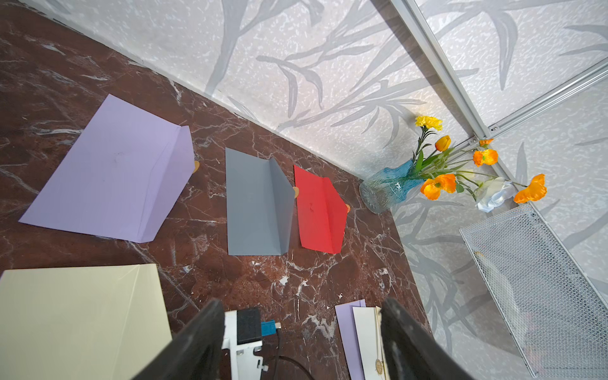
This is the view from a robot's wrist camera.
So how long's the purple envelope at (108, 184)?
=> It comes to about 0.213 meters.
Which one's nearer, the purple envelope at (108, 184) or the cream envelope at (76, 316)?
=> The cream envelope is nearer.
